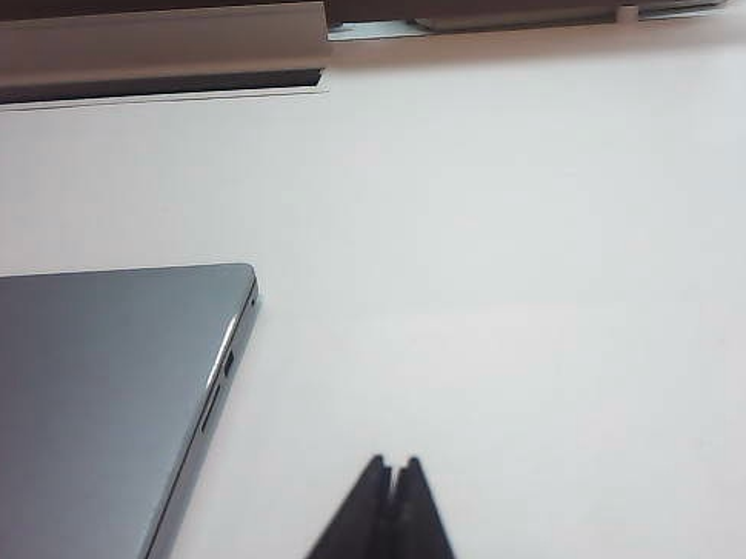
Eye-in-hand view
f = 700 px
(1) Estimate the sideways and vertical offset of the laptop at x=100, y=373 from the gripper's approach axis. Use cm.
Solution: left: 15.1 centimetres, then down: 13.6 centimetres
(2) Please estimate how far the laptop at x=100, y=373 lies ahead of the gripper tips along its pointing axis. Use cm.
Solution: approximately 15.8 centimetres
